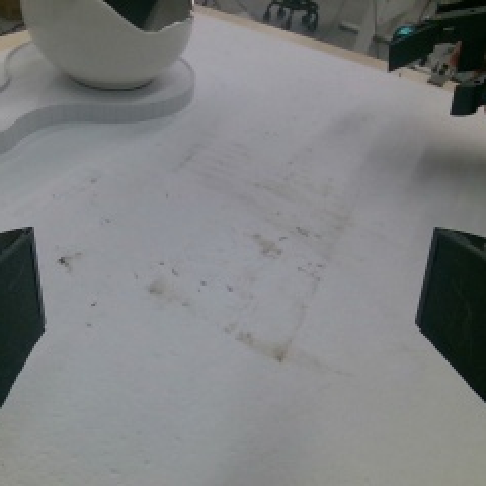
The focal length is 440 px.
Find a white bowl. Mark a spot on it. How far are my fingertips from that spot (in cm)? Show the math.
Where the fingertips would meet: at (228, 272), depth ~ 11.4 cm
White bowl: at (108, 41), depth ~ 31.4 cm
Forward = object depth - fingertip depth = 31.4 - 11.4 = 20.0 cm
Right of the fingertips ~ -6.9 cm
Down from the fingertips ~ -15.2 cm
Total distance = sqrt(forward**2 + right**2 + down**2) = sqrt(20.0**2 + (-6.9)**2 + (-15.2)**2) = 26.1 cm
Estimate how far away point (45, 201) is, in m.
0.27
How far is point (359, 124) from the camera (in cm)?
41.9
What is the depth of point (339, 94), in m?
0.47
